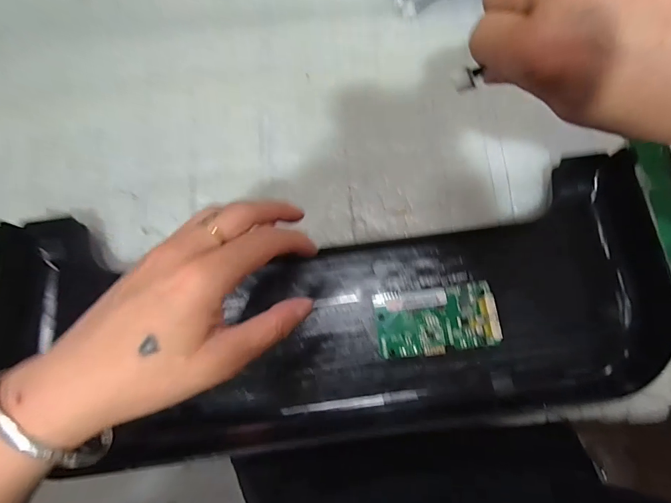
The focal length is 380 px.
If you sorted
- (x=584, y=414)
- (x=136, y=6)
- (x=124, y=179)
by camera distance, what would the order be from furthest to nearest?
(x=136, y=6) → (x=124, y=179) → (x=584, y=414)

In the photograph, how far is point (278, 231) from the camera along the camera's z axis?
213 mm

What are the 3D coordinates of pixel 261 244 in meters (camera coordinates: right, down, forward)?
(-0.038, -0.004, 0.203)

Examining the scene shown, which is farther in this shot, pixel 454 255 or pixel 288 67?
pixel 288 67

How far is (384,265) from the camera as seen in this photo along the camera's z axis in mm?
313

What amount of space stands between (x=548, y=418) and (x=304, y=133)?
0.32m

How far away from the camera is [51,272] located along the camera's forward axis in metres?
0.33

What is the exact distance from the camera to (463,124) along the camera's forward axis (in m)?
0.34

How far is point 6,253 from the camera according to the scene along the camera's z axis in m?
0.30

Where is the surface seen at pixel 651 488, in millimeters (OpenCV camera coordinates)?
(663, 497, 732)

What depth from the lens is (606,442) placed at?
81.4 centimetres

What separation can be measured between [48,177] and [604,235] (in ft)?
1.60

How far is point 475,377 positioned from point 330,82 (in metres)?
0.30

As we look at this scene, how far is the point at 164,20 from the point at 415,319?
0.40 metres

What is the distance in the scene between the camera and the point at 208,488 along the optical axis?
1070 millimetres

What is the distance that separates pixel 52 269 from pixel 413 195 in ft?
1.00

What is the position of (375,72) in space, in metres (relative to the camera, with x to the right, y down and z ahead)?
(0.041, -0.178, 0.370)

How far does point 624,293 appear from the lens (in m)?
0.28

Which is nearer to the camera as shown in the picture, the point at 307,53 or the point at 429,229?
the point at 429,229

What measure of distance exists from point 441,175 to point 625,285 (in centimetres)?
17.3

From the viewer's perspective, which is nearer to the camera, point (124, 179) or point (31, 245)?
point (31, 245)

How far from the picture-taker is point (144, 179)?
0.35 meters

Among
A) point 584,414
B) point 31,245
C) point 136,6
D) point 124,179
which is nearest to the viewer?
point 584,414
